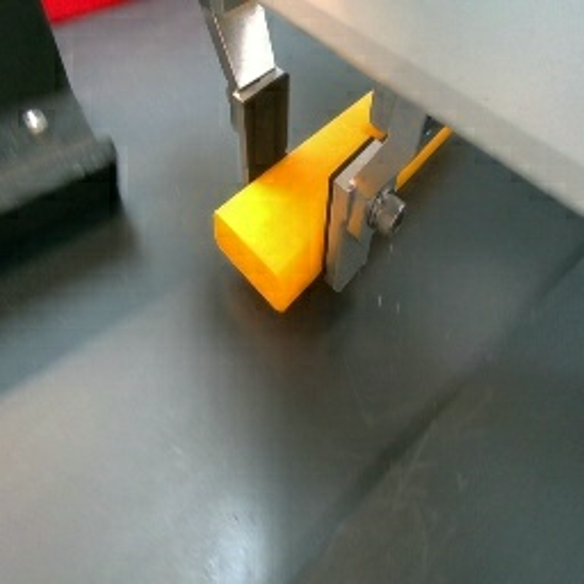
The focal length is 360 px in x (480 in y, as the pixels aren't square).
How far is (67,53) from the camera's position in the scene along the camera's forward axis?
23.3 centimetres

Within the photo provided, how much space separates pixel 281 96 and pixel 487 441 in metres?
0.12

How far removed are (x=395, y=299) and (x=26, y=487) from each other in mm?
140

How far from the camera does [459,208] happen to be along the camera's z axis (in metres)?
0.18

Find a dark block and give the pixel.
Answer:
(46,172)

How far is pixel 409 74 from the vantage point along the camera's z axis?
0.226ft

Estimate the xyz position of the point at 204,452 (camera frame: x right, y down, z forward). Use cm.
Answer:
(-2.7, 4.0, 11.7)

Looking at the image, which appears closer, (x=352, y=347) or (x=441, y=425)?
(x=441, y=425)

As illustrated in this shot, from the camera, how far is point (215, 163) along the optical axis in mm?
187

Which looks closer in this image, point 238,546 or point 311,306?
point 238,546

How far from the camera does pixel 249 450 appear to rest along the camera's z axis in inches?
4.65

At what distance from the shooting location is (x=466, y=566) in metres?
0.08

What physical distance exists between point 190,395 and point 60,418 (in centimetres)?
4.4

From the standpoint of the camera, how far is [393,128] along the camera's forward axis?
102mm

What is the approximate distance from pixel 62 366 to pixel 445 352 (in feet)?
0.47

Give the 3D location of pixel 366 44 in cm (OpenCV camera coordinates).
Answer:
(1.7, -3.8, 7.3)

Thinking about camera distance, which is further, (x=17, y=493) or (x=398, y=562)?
(x=17, y=493)

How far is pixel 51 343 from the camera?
133 mm
